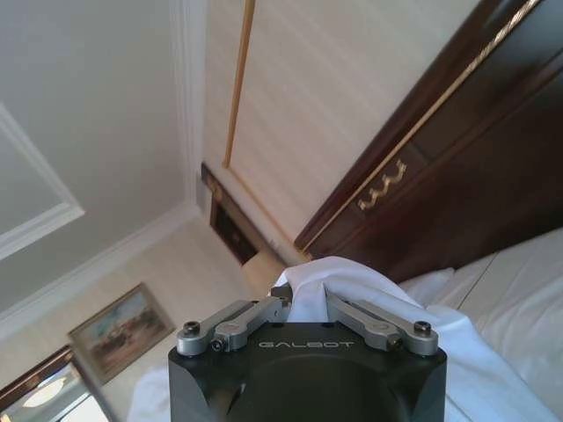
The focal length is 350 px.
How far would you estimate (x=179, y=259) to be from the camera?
3.917 m

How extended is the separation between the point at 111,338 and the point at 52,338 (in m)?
0.540

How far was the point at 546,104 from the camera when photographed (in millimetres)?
786

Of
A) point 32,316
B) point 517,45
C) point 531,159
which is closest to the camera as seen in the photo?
point 517,45

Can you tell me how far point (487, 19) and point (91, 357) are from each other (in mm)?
3809

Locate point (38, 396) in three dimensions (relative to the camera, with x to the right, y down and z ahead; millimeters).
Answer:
(-2147, 1645, 3067)

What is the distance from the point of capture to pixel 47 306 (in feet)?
11.122

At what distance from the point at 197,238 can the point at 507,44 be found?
3623 mm

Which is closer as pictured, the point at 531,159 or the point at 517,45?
the point at 517,45

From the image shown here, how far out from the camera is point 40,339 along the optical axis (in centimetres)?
327.6

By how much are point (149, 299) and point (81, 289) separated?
28.16 inches

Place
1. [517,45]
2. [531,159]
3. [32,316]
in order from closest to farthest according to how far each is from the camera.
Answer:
[517,45] → [531,159] → [32,316]

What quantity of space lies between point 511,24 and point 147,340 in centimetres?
358.7

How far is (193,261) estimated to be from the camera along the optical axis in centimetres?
393.6

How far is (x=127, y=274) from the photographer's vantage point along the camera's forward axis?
12.135 ft

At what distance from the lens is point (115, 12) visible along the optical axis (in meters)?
1.572

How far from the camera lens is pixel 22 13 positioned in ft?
4.466

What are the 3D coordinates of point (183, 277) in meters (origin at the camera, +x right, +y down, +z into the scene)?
(-1.050, 0.718, 3.841)

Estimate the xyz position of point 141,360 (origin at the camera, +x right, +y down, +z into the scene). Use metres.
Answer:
(-1.306, 1.409, 3.278)

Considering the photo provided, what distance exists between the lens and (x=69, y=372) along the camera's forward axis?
3125 mm

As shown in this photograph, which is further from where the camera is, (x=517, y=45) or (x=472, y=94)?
(x=472, y=94)

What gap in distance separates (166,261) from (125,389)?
4.326 feet

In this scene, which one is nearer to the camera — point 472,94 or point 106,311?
point 472,94
